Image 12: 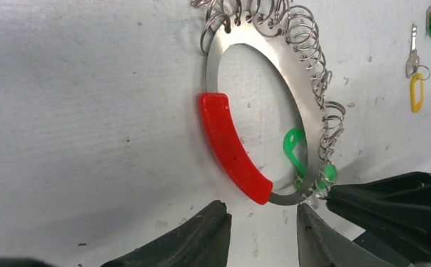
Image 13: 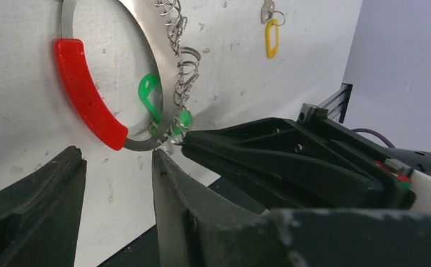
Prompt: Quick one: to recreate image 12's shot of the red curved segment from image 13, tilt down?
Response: no

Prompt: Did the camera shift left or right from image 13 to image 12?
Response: left

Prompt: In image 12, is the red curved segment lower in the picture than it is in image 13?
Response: yes

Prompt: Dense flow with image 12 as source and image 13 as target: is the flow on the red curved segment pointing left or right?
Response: left

